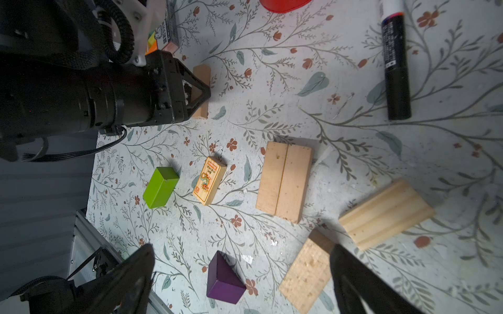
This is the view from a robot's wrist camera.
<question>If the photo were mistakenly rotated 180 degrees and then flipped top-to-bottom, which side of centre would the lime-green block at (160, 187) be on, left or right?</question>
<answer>right</answer>
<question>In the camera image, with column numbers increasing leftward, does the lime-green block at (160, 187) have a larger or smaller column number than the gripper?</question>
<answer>larger</answer>
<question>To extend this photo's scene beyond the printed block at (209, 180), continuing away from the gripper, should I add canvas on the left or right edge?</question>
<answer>left</answer>
